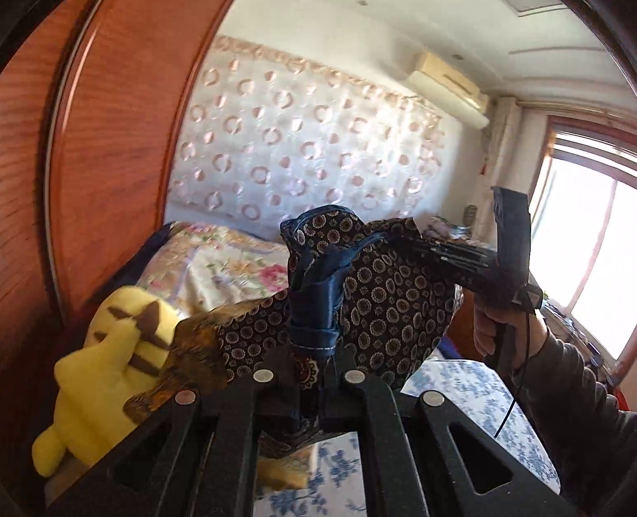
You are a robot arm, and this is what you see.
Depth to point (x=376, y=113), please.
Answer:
1.789 metres
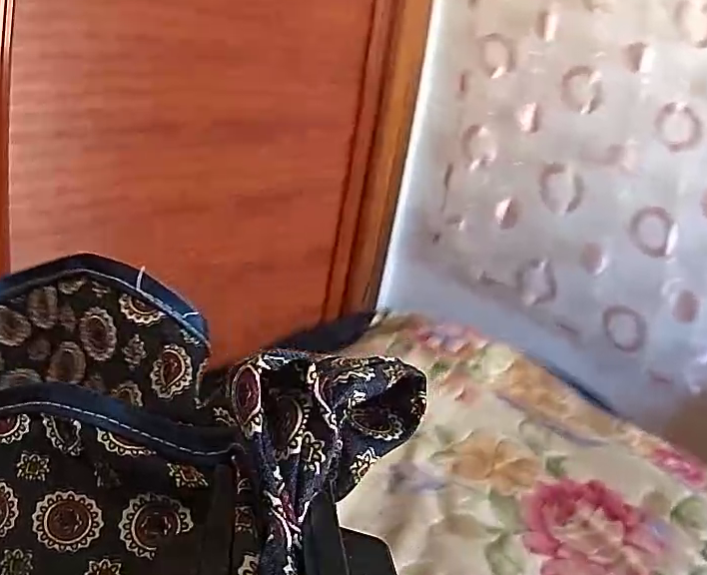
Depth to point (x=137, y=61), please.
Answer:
0.863 metres
